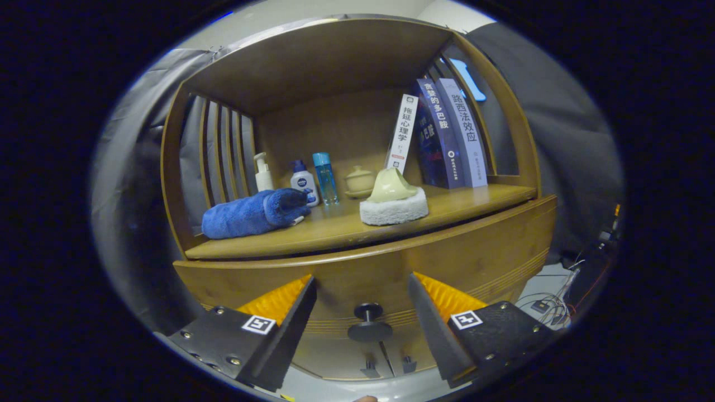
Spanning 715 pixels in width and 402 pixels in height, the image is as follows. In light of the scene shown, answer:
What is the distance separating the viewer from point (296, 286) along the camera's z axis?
0.405 feet

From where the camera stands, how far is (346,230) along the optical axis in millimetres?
188

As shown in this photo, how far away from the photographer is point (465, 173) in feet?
0.960

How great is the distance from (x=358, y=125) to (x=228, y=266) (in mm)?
503

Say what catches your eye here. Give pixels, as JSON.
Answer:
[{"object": "knob", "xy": [368, 324]}]

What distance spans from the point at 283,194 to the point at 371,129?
363 mm

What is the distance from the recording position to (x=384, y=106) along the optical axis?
475mm

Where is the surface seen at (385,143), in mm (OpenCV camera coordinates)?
(70, -216, 498)

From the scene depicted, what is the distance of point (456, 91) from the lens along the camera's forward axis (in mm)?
240

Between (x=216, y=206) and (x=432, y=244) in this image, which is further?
(x=216, y=206)

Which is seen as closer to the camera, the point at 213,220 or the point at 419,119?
the point at 213,220

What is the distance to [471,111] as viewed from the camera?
25.4 centimetres

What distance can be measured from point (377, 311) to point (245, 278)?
5.34 inches

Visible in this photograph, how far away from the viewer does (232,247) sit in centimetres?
18.3

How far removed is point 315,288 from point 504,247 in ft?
0.646

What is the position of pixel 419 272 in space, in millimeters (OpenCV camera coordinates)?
(51, 65, 147)

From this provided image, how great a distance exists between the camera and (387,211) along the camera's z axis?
181 mm

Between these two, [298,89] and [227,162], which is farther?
[298,89]
